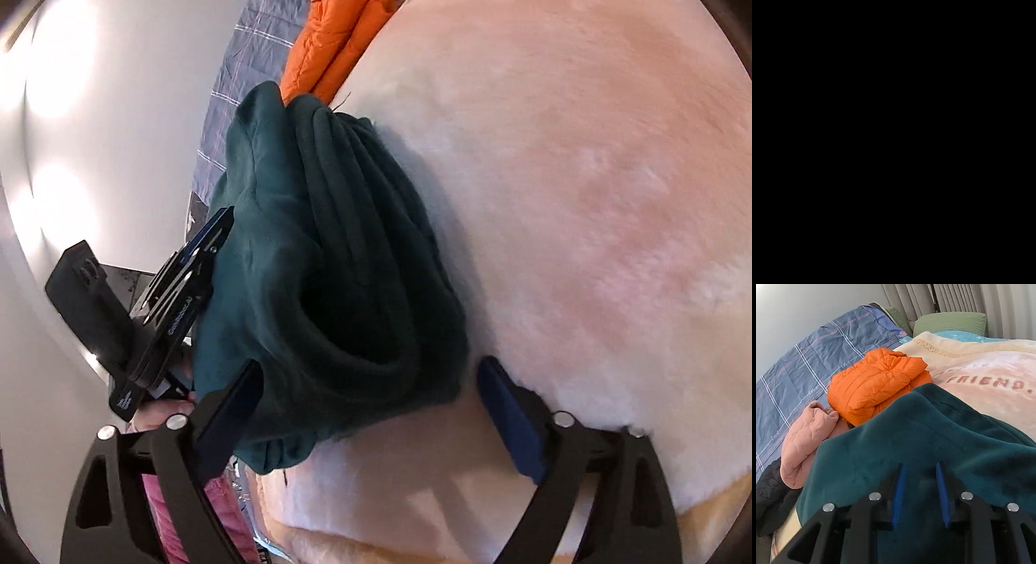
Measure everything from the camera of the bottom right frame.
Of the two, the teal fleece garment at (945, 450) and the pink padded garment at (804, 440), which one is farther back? The pink padded garment
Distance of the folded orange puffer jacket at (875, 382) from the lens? 32.0 centimetres
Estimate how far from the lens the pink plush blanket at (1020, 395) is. 20.8 centimetres
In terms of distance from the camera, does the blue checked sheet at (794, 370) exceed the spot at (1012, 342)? Yes
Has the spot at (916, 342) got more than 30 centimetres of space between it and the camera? Yes
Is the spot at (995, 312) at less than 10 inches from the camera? No
